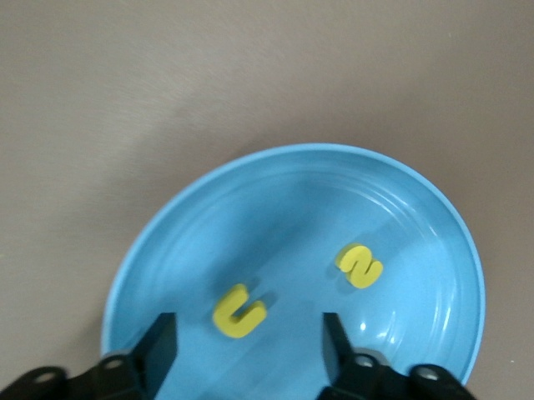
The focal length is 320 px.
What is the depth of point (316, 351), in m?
0.188
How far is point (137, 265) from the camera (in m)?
0.150
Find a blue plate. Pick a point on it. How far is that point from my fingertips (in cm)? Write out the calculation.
Where the fingertips would meet: at (249, 325), depth ~ 16.4 cm
Blue plate: at (265, 222), depth ~ 17.0 cm
Ahead = object depth - fingertip depth = 17.0 - 16.4 = 0.6 cm
Right of the fingertips ~ 0.8 cm
Down from the fingertips ~ -5.2 cm
Total distance = sqrt(ahead**2 + right**2 + down**2) = sqrt(0.6**2 + 0.8**2 + (-5.2)**2) = 5.3 cm
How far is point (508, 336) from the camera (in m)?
0.217
